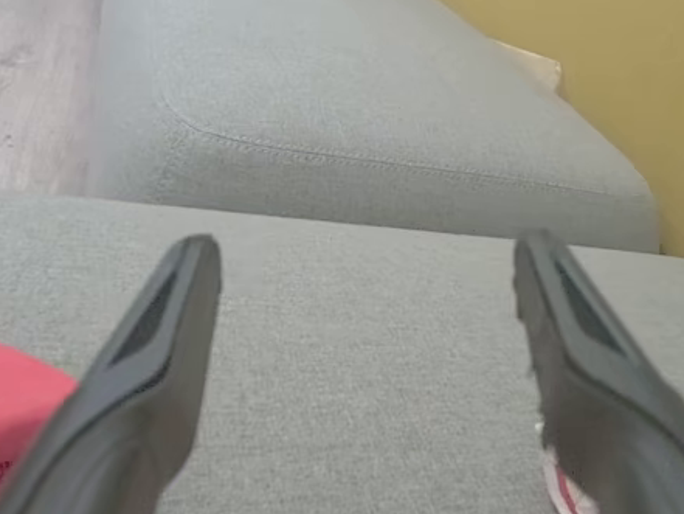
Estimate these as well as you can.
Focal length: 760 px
- Depth reading at the spot at pixel [476, 103] in centimeters?
- About 78.4 cm from the camera.
- From this vantage point, how far off is the spot at pixel [127, 92] in centimeters?
- Close to 72.4 cm.
- Tell me which of the spot at pixel [0, 79] and the spot at pixel [2, 3] is more distant from the lens.
- The farther one is the spot at pixel [2, 3].
- How far does the camera sit from the spot at pixel [272, 272] in centimeters?
- Around 38.9 cm.
- Work out how far the spot at pixel [438, 239] is from the camera's viewpoint. Use centimeters.
- Depth: 48.8 cm.
- From the camera, how far is the spot at pixel [55, 69] in centimeters?
- 144.8 cm from the camera.
- distance the spot at pixel [476, 103] and the spot at pixel [0, 79]
Use centimeters.
- My estimate is 95.8 cm.
- Any idea how far the spot at pixel [438, 239] is from the spot at pixel [272, 272] in centimeters?
- I get 14.0 cm.
